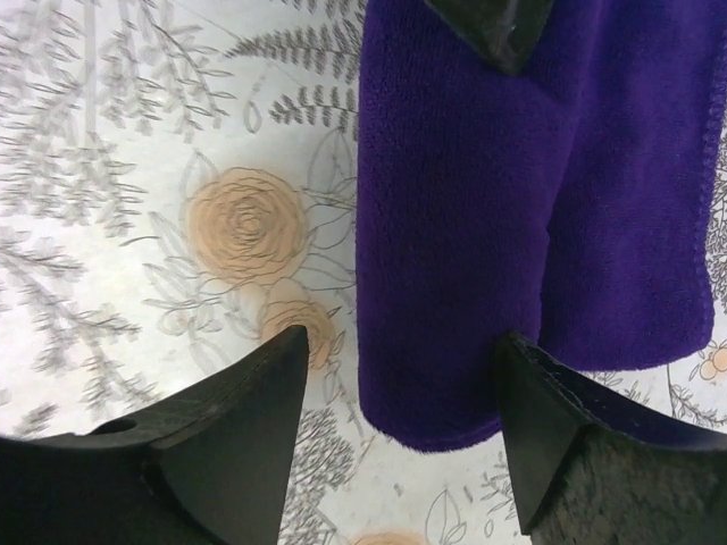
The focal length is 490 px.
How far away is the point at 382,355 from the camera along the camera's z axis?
14.1 centimetres

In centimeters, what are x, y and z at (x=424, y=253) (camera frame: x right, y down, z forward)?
(1.7, -0.5, 13.3)

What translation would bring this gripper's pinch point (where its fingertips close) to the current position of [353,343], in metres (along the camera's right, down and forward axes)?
(-0.014, 0.007, 0.030)

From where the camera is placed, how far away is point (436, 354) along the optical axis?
138 mm

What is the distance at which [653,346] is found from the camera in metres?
0.169

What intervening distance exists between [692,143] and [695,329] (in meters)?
0.067

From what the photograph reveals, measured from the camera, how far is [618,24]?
153mm

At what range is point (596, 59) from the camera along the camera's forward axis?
0.505 feet

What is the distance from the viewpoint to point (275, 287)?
0.173m

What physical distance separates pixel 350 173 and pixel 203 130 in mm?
49

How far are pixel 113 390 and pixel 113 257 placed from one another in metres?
0.047

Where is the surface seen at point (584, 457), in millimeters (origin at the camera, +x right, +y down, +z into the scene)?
(33, 28, 70)

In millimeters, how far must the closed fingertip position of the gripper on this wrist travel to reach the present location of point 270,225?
58

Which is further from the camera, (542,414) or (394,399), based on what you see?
(394,399)

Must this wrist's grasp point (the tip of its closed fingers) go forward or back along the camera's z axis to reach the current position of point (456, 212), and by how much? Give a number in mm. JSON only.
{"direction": "back", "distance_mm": 18}

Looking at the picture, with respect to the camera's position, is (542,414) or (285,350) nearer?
(542,414)

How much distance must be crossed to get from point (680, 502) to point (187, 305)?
15.5 cm

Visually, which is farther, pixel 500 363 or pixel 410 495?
pixel 410 495

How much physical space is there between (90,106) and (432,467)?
17.2cm

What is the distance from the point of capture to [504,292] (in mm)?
136

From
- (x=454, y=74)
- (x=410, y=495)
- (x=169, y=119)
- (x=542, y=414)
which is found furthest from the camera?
(x=410, y=495)

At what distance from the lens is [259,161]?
166mm

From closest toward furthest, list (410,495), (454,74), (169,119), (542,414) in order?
1. (542,414)
2. (454,74)
3. (169,119)
4. (410,495)

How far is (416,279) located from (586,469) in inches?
2.87

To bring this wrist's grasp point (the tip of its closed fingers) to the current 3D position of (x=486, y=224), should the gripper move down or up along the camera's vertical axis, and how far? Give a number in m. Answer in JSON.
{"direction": "up", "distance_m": 0.032}

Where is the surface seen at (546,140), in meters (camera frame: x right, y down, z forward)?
(0.050, -0.036, 0.130)

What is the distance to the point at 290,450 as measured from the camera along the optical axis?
12.7 centimetres
